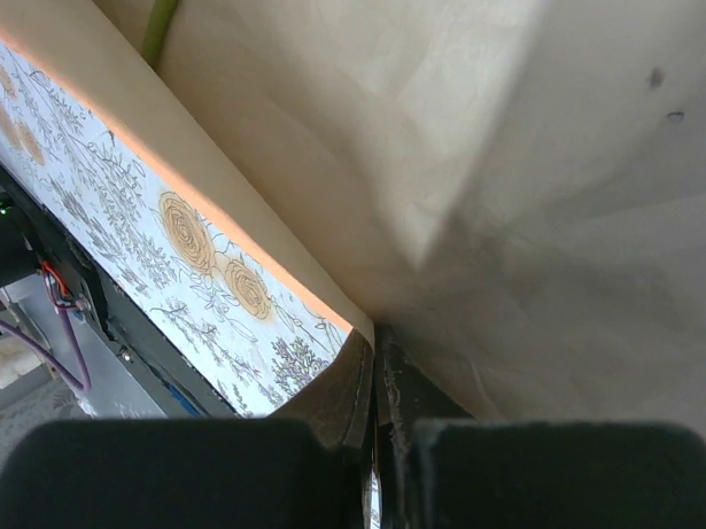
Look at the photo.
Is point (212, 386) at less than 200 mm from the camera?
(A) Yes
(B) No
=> B
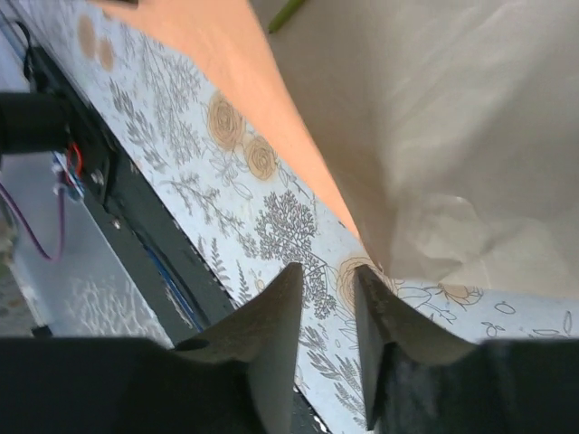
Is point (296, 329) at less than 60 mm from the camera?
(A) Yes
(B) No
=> B
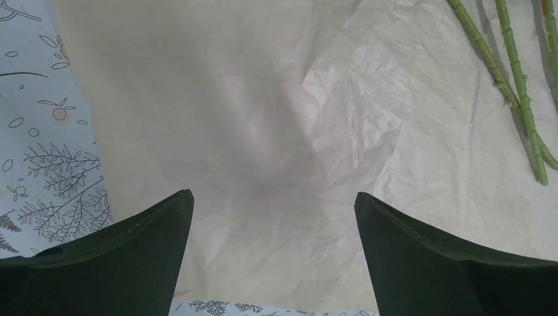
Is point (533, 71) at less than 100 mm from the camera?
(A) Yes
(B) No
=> B
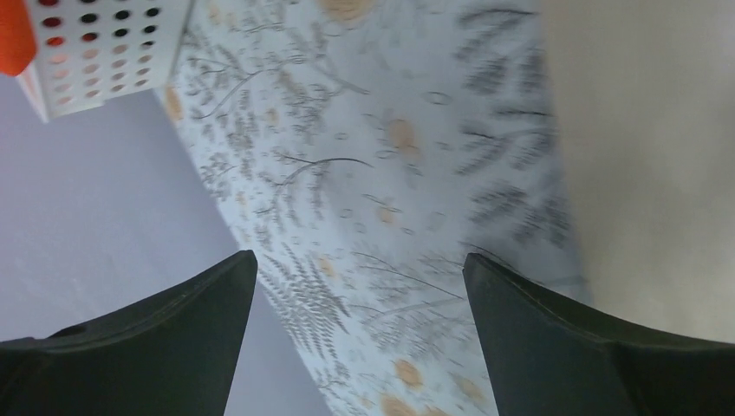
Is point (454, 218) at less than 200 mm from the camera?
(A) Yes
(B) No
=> A
